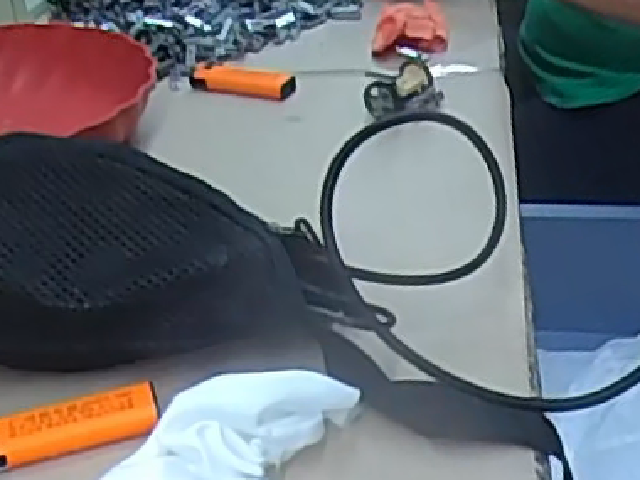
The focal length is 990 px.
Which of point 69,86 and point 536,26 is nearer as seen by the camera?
point 69,86

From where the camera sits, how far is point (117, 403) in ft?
1.390

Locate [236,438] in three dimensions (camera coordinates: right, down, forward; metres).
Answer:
(-0.032, 0.077, 0.387)

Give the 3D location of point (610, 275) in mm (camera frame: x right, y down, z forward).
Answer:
(244, 30, 838)

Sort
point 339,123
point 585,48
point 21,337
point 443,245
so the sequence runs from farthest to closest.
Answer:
point 585,48, point 339,123, point 443,245, point 21,337

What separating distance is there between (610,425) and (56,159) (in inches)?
19.44

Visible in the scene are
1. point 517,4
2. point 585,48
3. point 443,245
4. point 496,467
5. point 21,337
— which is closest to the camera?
point 496,467

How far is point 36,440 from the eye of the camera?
1.348ft

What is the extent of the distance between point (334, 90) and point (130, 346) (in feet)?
1.129

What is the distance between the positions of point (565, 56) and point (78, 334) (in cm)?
67.4

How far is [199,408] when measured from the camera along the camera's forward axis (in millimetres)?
384

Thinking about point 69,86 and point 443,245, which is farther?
point 69,86

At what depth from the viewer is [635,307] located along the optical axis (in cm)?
84.6

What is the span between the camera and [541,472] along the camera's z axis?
389 mm

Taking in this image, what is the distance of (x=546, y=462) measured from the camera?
394 millimetres

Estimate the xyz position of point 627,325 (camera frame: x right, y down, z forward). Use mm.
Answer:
(262, 73, 851)

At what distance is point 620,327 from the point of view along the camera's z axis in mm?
852

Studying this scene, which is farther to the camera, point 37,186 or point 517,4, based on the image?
point 517,4

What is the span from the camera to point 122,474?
38.6 cm

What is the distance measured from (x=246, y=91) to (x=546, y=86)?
1.233 feet

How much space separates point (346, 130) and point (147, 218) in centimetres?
27.6

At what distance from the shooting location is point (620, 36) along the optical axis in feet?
2.987

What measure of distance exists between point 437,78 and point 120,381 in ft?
1.152
